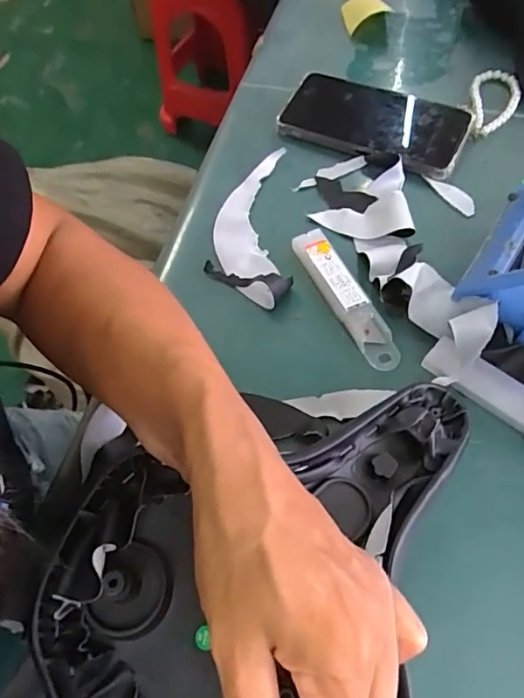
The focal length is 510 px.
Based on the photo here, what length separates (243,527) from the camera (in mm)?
186

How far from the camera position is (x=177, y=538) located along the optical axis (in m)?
0.26

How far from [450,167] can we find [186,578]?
37.9 centimetres

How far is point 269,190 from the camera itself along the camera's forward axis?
0.45 m

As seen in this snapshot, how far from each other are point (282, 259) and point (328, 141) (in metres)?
0.14

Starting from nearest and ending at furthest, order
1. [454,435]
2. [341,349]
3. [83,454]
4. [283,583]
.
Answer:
[283,583]
[454,435]
[83,454]
[341,349]

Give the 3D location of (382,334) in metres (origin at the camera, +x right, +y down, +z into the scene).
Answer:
(0.085, -0.011, 0.360)

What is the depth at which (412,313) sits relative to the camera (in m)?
0.36

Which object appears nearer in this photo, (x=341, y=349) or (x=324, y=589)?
(x=324, y=589)

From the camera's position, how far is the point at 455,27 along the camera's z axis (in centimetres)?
59.1

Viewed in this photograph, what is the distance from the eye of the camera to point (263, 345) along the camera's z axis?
15.05 inches

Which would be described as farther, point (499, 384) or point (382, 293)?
point (382, 293)

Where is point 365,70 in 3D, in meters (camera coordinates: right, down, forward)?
(0.109, -0.295, 0.533)

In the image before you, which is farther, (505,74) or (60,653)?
(505,74)

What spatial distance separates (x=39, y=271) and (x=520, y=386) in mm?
303

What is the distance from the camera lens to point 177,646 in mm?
242

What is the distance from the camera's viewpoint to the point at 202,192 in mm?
456

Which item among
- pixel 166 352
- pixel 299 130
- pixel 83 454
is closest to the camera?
pixel 166 352

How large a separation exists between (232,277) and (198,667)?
257mm

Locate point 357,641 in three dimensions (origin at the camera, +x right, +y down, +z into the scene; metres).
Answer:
(0.032, 0.099, 0.176)

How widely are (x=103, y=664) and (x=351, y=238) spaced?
1.076 feet

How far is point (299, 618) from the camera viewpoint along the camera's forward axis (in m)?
0.17

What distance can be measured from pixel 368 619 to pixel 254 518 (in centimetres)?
5.3
